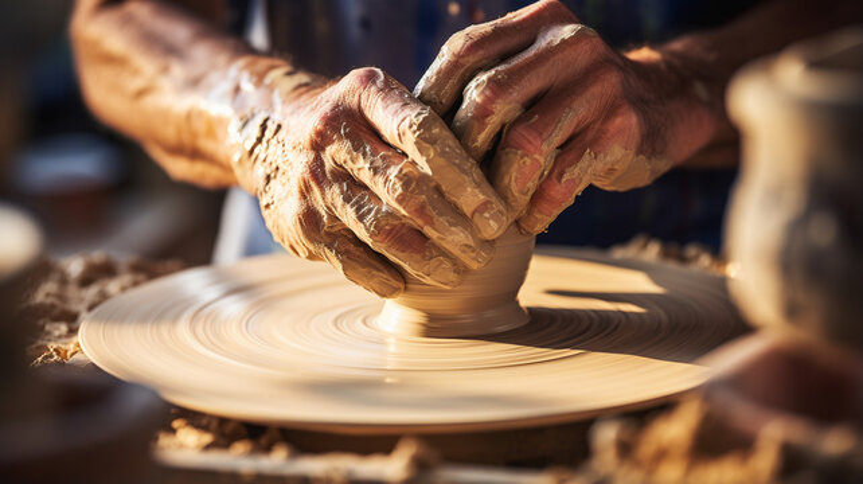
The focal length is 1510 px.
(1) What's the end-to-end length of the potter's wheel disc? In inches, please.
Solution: Probably 13.6 inches.
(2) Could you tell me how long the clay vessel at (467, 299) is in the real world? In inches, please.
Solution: Roughly 3.3 inches at its longest.
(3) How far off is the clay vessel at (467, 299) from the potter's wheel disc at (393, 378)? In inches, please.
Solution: Approximately 3.1 inches.
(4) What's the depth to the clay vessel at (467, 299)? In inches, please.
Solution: Estimated at 31.9 inches.
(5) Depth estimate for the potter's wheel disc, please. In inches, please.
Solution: Maybe 29.7 inches.
